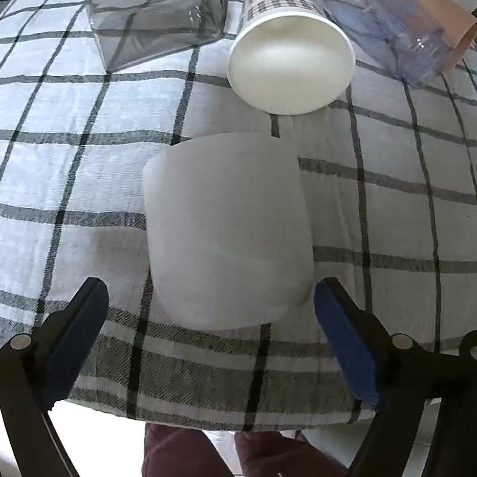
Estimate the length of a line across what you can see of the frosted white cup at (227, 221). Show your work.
Physical size: about 7.0 cm
Edges: (217, 134), (240, 328)
Apparent size = sqrt((240 - 217)^2 + (328 - 134)^2) = 195 px
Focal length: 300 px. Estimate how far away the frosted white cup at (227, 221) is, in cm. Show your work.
Depth = focal length * physical size / apparent size = 300 * 7.0 / 195 = 10.8 cm
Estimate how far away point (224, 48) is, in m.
0.208
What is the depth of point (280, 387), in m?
0.130
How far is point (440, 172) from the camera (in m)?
0.175
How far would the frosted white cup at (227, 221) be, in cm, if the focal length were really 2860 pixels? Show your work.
Depth = focal length * physical size / apparent size = 2860 * 7.0 / 195 = 102.7 cm
